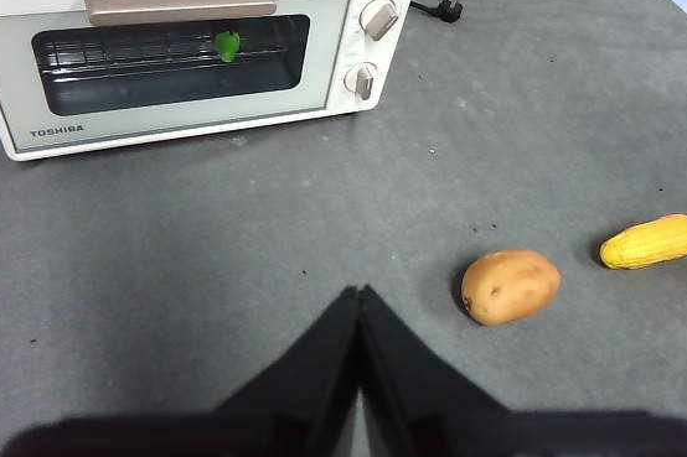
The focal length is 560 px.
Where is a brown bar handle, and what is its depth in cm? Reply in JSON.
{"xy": [247, 1], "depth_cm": 42.4}
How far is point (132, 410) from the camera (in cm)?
41.2
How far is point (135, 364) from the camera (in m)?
0.432
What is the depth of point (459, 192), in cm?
61.7
